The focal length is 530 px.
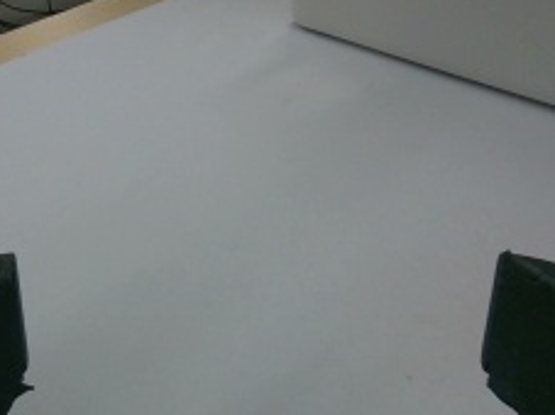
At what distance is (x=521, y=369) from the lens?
0.306ft

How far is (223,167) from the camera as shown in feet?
1.013

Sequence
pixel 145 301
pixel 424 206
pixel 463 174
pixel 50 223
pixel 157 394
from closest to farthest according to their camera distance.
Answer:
pixel 157 394
pixel 145 301
pixel 50 223
pixel 424 206
pixel 463 174

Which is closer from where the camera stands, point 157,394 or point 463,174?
point 157,394

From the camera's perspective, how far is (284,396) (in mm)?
203

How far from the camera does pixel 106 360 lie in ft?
0.681

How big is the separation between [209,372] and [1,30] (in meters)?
2.037

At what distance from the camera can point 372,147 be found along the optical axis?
13.00 inches

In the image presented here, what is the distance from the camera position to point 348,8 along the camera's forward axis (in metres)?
0.404

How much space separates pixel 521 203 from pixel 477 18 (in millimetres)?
130

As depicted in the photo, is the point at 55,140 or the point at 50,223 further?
the point at 55,140

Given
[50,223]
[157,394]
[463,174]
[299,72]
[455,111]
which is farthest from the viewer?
[299,72]

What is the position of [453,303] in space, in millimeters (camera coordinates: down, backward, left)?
(43, -244, -77)

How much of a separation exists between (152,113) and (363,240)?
0.545 ft

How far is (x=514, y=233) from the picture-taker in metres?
0.282

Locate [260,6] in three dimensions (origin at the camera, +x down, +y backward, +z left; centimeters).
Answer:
(-17.9, -48.6, 1.7)

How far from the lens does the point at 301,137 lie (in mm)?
334

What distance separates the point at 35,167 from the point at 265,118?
0.146m

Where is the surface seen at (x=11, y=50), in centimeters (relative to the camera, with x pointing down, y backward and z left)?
(-13.5, -43.6, 22.7)

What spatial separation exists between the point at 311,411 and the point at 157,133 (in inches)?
7.91

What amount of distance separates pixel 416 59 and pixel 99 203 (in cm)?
24.9

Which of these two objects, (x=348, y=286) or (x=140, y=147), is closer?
(x=348, y=286)

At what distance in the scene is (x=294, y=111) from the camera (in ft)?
1.171
